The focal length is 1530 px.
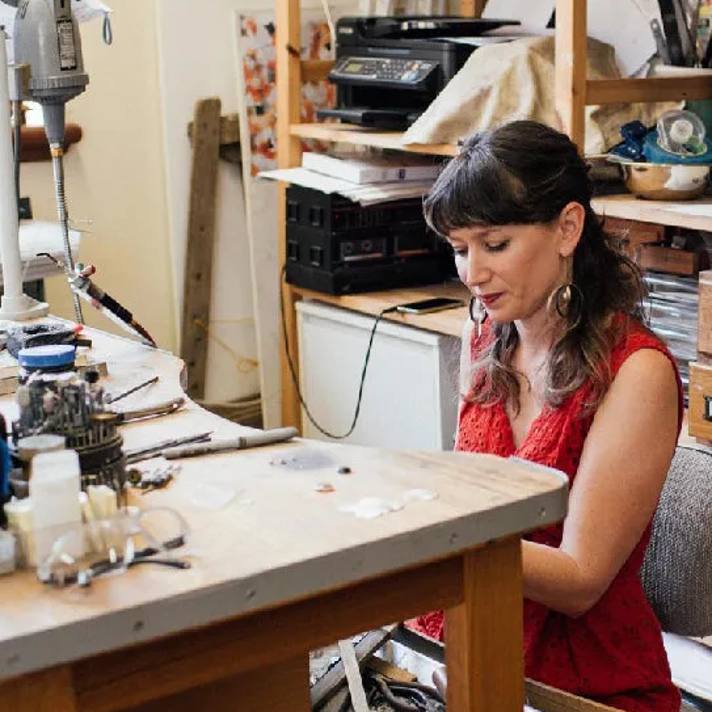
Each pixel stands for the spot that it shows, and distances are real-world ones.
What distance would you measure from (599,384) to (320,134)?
187 cm

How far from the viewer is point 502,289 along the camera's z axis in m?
1.83

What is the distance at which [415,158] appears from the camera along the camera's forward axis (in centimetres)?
355

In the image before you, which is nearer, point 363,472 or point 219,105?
point 363,472

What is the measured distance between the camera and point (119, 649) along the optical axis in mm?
1157

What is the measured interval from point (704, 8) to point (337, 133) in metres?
0.86

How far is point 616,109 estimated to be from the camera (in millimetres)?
3045

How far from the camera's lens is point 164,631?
116cm

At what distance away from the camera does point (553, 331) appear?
1.87m

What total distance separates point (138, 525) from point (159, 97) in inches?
110

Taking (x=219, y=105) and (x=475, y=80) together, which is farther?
(x=219, y=105)

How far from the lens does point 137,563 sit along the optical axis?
4.03 ft

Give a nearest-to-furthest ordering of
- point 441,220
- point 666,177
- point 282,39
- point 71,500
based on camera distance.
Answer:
1. point 71,500
2. point 441,220
3. point 666,177
4. point 282,39

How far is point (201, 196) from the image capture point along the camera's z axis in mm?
3998

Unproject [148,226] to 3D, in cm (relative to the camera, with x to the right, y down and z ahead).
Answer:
(-54, -34, 402)

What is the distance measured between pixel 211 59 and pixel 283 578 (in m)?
2.95

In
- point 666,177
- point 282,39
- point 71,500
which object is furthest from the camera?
point 282,39

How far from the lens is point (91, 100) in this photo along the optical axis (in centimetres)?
387

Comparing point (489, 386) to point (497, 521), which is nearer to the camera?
point (497, 521)

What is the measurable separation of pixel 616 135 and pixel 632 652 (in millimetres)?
1487

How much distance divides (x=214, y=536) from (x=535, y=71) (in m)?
1.95

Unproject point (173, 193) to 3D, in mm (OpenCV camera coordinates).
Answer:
(-472, -422, 3981)

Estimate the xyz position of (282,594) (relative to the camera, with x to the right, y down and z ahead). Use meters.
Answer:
(-0.06, 0.19, 1.21)
